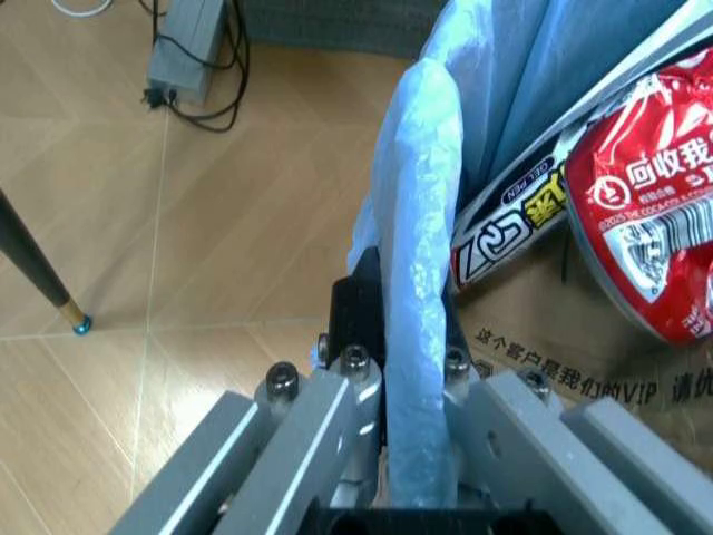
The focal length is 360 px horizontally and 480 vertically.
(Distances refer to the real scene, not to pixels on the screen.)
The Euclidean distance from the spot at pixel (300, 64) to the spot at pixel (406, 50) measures 30.1 centimetres.
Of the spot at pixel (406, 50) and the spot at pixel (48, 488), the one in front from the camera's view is the spot at pixel (48, 488).
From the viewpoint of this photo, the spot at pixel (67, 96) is 85.6 centimetres away.
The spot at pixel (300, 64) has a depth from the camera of 98.3 centimetres.
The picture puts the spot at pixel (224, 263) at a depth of 80.0 centimetres.
